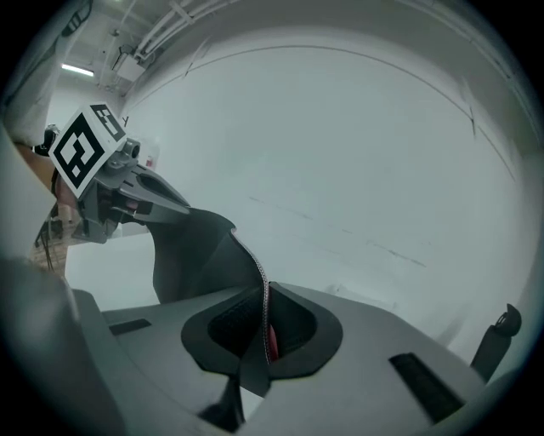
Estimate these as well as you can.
What distance separates the surface at <378, 291> from the camera? Give it in millimeters.
Answer: Approx. 446 mm.
Which one's nearer, the surface at <301, 255> or the surface at <191, 136>?
Answer: The surface at <301, 255>.
I'm checking: the surface at <313, 120> further than 1200 mm from the camera?
Answer: No.
Need to know how much deeper the surface at <260, 137> is than the surface at <350, 189>. Give it in millimeters.
Answer: Approx. 90 mm.
